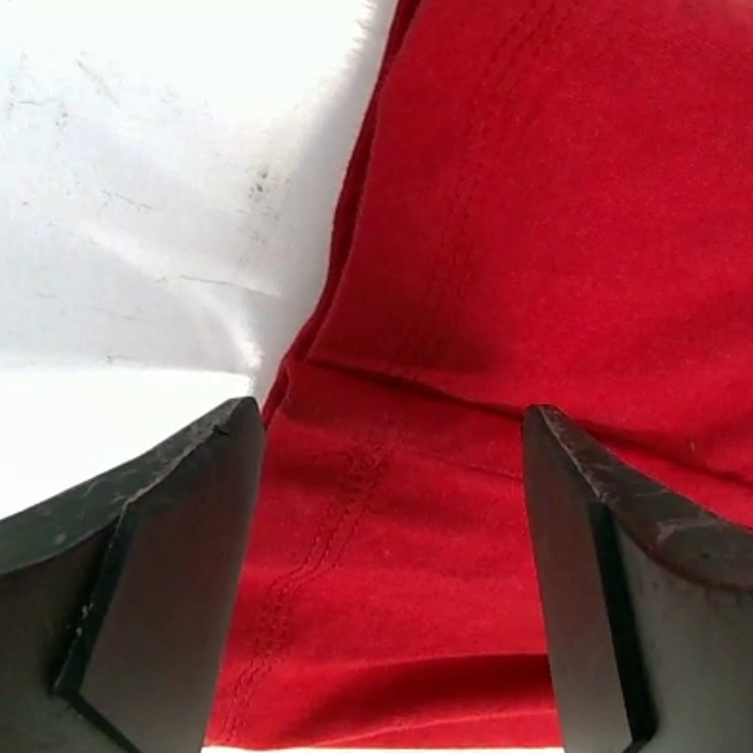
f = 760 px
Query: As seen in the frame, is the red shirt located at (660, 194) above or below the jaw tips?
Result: above
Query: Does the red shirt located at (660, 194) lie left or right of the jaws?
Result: right
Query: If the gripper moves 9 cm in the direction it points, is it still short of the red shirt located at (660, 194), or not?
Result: nope
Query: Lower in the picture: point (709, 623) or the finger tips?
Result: point (709, 623)
